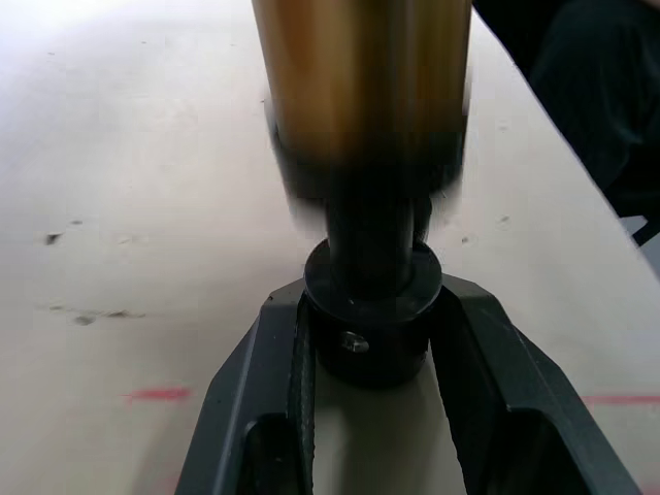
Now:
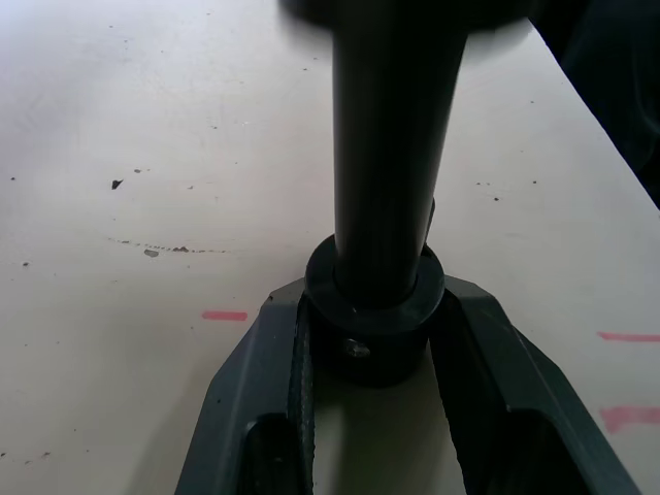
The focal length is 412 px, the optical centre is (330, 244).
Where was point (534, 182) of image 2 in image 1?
[506, 218]
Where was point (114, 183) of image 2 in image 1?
[50, 237]
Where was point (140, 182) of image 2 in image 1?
[80, 234]
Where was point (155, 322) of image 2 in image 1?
[80, 406]
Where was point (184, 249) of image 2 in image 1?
[121, 313]
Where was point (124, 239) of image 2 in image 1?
[55, 305]
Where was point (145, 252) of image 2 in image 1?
[76, 319]
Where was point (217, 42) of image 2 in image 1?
[174, 75]
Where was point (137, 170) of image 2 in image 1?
[77, 222]
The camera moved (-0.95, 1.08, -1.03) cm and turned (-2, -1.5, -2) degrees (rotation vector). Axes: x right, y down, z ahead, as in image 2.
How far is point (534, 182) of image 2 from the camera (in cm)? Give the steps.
In image 1: (506, 218)
Lens distortion: small
Corrected for the turn = (506, 218) rotated by (2, 1.5, 2) degrees = (520, 210)
Parallax in y = 210 - 182 = 28 px
Pixels from centre = 210 - 244 = -34 px
Depth = (focal length * move down - pixels from centre * move ahead) / parallax = (412 * 1.08 - (-34) * (-1.03)) / 28 = (444.96 - 35.02) / 28 = 409.94 / 28 = 14.6 cm
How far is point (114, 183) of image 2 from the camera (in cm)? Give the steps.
In image 1: (50, 237)
Lens distortion: small
Corrected for the turn = (50, 237) rotated by (2, 1.5, 2) degrees = (66, 213)
Parallax in x = 66 - 114 = -48 px
Pixels from centre = 66 - 330 = -264 px
Depth = (focal length * move right - pixels from centre * move ahead) / parallax = (412 * (-0.95) - (-264) * (-1.03)) / (-48) = (-391.4 - 271.92) / (-48) = -663.32 / (-48) = 13.8 cm
